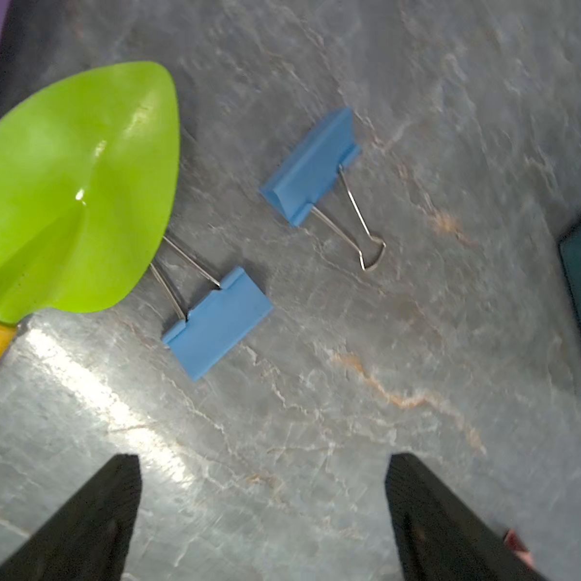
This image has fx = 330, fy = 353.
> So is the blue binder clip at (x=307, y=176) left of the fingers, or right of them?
right
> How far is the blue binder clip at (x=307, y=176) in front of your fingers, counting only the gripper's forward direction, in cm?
10
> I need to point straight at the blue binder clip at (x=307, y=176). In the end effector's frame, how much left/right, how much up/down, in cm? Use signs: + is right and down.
2, -6
